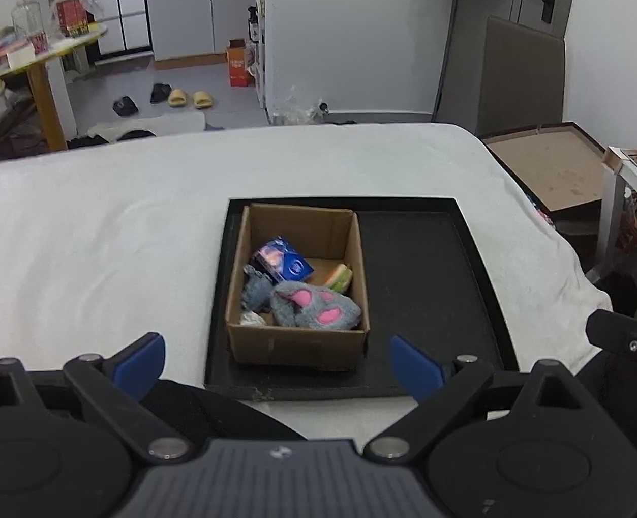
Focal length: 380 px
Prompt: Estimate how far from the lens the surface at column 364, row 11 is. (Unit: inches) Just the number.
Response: 61

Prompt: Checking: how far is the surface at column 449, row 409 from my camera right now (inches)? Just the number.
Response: 3

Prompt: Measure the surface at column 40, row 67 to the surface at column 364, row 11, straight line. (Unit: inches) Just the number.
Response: 57

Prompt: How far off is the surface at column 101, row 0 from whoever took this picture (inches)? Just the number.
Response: 90

